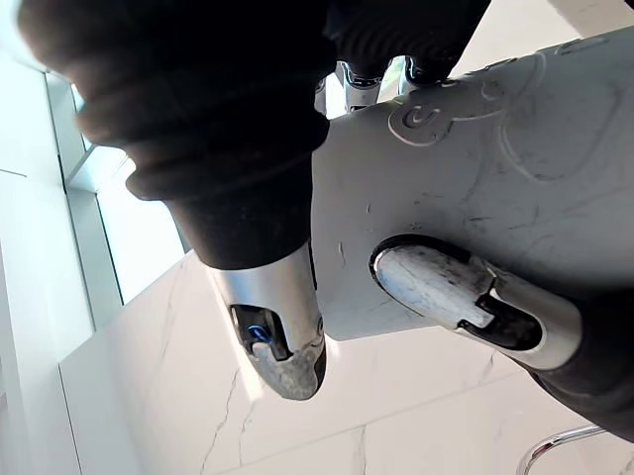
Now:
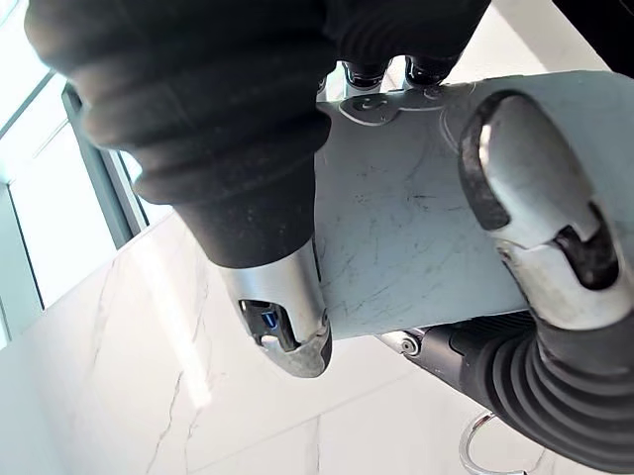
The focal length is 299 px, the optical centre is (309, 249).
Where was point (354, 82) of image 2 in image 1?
on the gripper
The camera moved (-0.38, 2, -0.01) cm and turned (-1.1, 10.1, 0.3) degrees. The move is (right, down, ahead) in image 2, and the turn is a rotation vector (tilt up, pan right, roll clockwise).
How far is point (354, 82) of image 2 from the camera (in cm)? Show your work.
Match in image 1: it moves with the camera, so can't triangulate
Depth ≈ 12.3 cm
